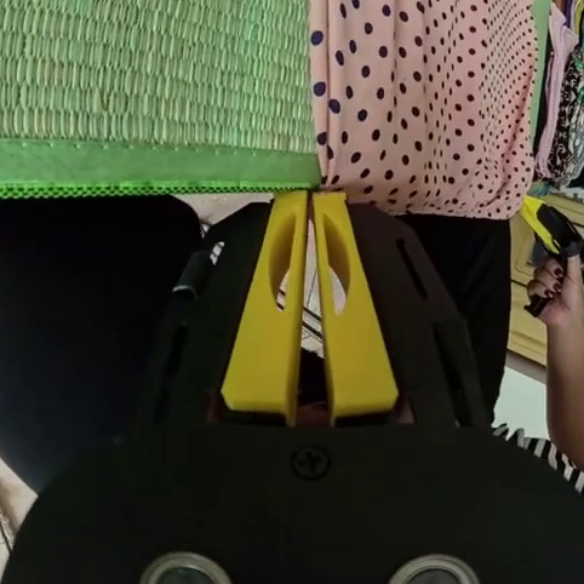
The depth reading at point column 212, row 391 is 7 cm.
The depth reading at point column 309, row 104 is 18 cm.
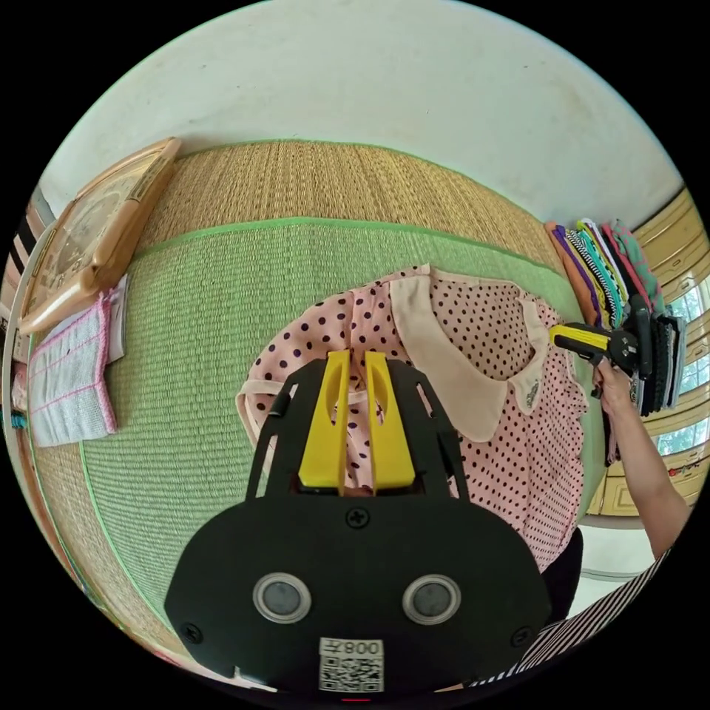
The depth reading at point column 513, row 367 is 30 cm.
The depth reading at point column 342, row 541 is 4 cm.
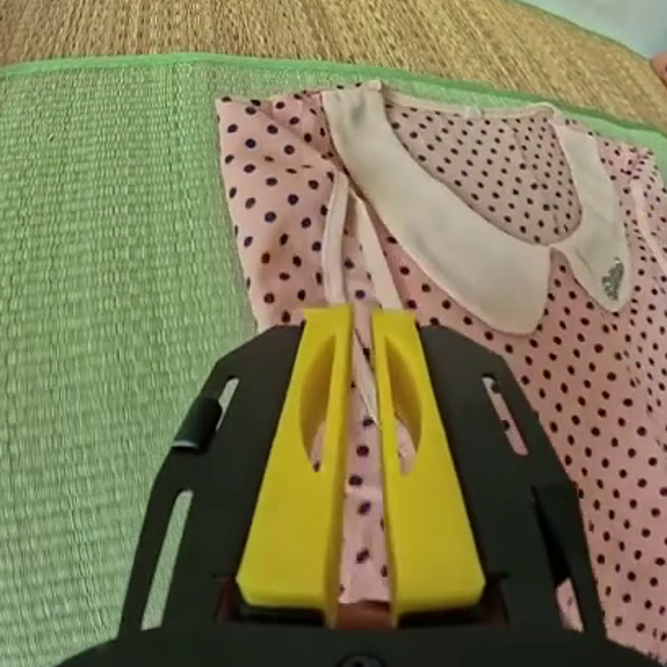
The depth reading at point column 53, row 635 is 17 cm.
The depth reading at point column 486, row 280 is 33 cm.
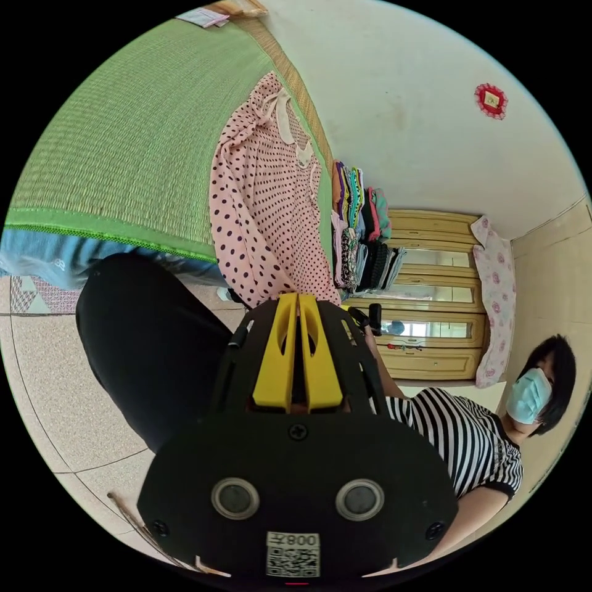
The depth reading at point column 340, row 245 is 110 cm.
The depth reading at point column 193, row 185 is 20 cm.
